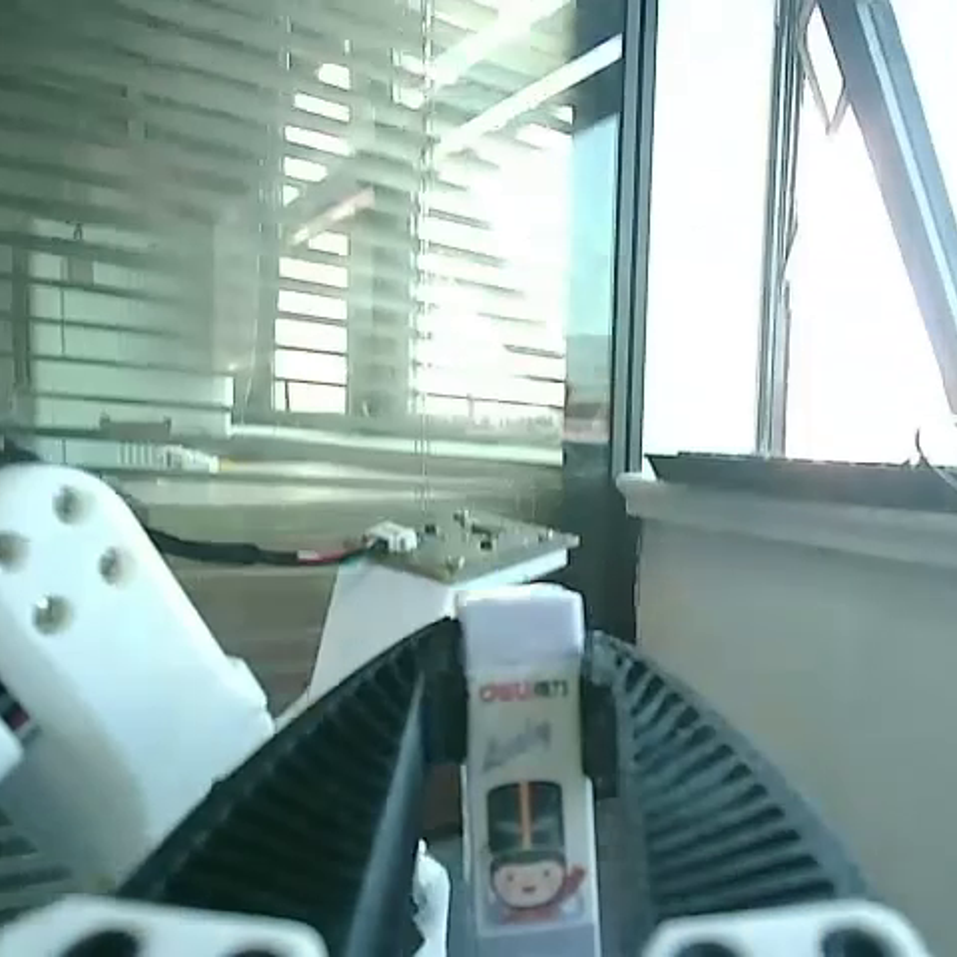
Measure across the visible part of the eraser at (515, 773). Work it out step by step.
Real span ≈ 1.6 cm
Endpoints: (466, 776), (583, 770)
Apparent span = √((583 - 466)² + (776 - 770)²) = 117 px
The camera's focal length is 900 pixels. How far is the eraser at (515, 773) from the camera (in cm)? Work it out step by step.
Depth = focal length × real span / apparent span = 900 × 1.6 / 117 = 12.3 cm
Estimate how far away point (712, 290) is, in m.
0.80
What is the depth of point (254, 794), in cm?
9.2
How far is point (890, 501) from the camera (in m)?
0.50
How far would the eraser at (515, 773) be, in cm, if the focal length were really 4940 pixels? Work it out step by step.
Depth = focal length × real span / apparent span = 4940 × 1.6 / 117 = 67.6 cm
